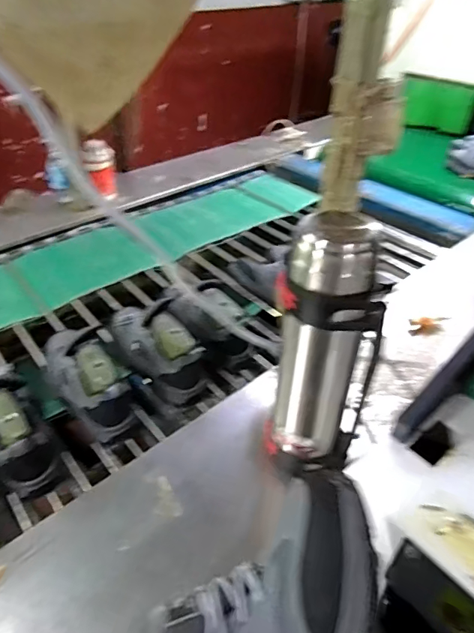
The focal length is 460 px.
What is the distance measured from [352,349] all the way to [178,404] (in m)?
0.389

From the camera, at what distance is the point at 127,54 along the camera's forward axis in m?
0.338

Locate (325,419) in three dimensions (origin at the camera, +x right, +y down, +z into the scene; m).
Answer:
(0.125, 0.144, 0.652)

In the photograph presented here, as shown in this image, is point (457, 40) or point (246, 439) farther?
point (457, 40)

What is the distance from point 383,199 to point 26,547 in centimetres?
139.1

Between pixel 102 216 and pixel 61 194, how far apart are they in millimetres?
135

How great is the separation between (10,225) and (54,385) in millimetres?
711

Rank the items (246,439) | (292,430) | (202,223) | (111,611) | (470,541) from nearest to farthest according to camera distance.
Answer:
(470,541) < (111,611) < (292,430) < (246,439) < (202,223)

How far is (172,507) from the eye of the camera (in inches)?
26.13

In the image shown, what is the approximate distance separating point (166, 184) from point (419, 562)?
1403 millimetres

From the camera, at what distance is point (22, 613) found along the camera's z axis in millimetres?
560

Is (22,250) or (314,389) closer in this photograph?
(314,389)

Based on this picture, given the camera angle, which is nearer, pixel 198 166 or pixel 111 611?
pixel 111 611

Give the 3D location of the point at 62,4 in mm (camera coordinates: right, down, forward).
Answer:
(-116, -207, 290)

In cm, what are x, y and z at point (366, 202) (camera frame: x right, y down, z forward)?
(43.9, -39.1, 154.5)

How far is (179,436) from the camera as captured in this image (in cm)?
76.4

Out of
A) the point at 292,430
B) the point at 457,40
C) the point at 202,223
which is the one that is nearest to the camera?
the point at 292,430

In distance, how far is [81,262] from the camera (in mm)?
1165

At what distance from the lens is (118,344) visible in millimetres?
913

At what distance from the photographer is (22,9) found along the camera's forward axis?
0.279 metres

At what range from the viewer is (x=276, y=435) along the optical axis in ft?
2.338

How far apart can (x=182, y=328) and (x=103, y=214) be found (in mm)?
688

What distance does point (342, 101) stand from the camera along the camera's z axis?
0.569 m
